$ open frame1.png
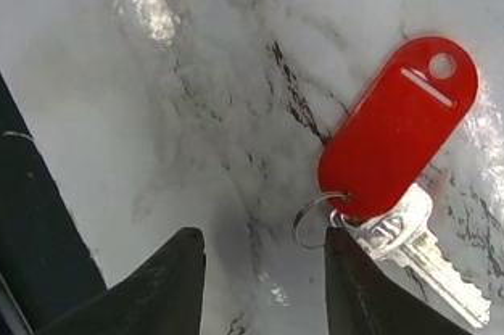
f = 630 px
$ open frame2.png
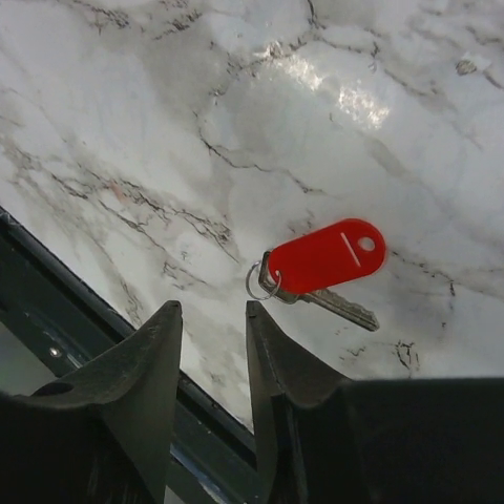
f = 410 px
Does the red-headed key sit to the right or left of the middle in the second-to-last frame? Right
